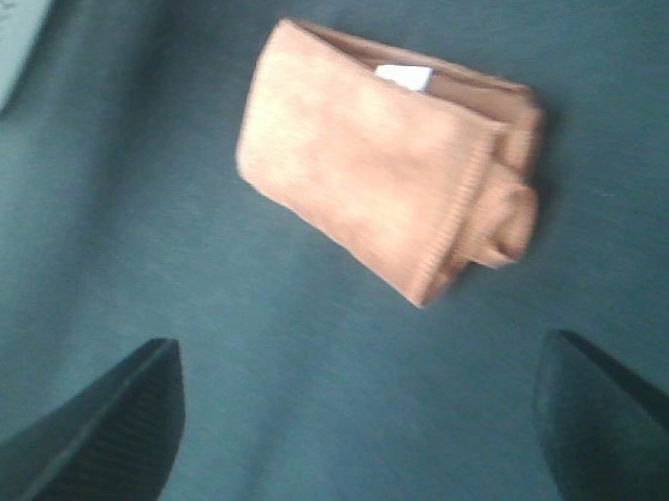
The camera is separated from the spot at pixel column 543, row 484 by 32 cm.
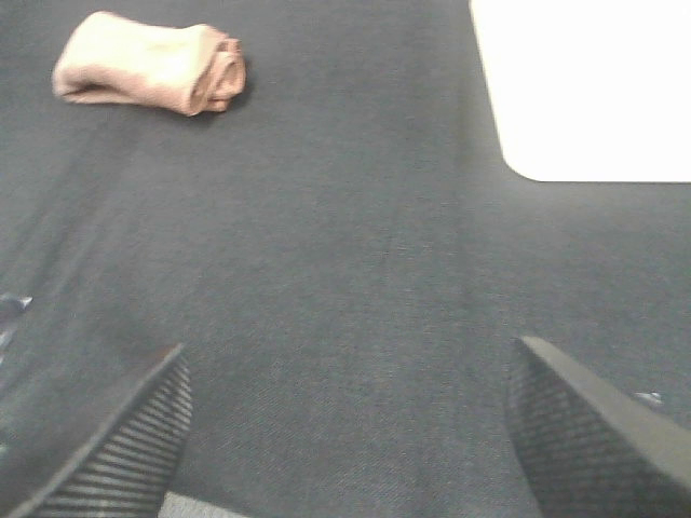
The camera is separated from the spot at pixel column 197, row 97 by 48 cm.
